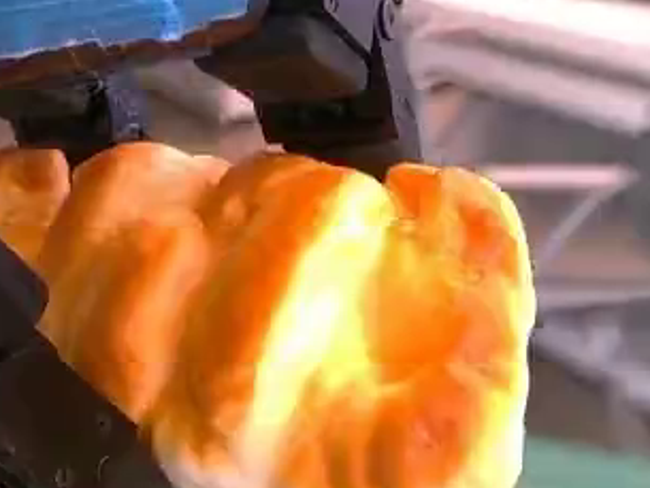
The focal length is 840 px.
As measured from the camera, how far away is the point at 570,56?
3.854 ft

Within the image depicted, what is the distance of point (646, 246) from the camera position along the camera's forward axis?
1.28 m

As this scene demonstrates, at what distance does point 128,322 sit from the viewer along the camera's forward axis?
0.10 meters

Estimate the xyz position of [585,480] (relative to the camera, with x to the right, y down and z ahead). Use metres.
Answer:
(0.118, 0.107, 0.404)

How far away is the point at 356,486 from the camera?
10.7 cm

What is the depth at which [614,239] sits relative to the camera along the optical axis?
48.36 inches

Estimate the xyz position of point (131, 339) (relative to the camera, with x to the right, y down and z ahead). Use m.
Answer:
(-0.024, 0.012, 0.105)

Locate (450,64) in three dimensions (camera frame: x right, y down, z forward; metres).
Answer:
(0.196, -0.282, 1.314)

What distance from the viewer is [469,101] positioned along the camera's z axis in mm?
1363

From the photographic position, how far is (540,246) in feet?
3.65

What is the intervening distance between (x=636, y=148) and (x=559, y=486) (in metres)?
0.93

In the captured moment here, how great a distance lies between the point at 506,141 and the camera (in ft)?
4.42

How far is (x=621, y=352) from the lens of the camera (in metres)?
1.42
